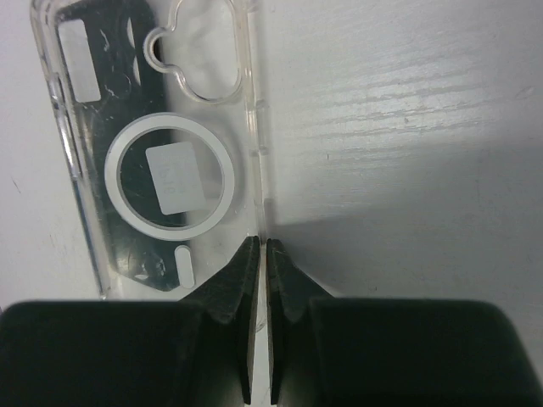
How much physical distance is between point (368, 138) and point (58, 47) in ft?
0.609

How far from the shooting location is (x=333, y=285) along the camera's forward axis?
0.138m

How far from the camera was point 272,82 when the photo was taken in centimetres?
12.7

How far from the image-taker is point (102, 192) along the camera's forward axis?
0.202m

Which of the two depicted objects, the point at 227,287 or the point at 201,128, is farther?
the point at 201,128

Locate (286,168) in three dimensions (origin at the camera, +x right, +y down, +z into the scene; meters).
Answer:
(0.007, -0.014, 0.134)

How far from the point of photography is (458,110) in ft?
0.319

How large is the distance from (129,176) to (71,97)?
0.069m

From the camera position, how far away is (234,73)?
13.5 cm

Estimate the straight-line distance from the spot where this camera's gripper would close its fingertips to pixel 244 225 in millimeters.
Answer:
13

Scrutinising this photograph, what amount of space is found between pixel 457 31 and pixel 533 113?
0.030 metres

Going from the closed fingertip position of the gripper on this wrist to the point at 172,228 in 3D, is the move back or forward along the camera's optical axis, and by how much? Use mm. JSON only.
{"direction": "forward", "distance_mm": 23}

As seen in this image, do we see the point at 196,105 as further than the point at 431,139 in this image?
Yes

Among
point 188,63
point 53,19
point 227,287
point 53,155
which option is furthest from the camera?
point 53,155

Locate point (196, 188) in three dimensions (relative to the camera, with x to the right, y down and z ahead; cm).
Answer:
(-3.5, -0.7, 16.0)

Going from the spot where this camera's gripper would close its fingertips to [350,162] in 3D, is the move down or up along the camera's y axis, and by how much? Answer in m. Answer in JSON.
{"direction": "up", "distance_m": 0.033}

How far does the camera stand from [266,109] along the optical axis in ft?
0.432

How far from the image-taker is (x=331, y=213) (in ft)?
0.423

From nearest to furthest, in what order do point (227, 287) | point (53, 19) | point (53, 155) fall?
point (227, 287) → point (53, 19) → point (53, 155)

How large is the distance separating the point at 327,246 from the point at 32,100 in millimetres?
232

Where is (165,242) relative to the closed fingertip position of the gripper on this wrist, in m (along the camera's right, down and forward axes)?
(-0.054, 0.003, 0.034)

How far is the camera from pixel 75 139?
0.677ft

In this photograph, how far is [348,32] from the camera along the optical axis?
107mm

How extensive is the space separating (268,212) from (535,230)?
9.2 cm

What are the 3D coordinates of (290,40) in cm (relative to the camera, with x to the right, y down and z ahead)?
(0.7, -5.8, 11.9)

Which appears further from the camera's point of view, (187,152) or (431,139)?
(187,152)

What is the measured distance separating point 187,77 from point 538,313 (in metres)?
0.156
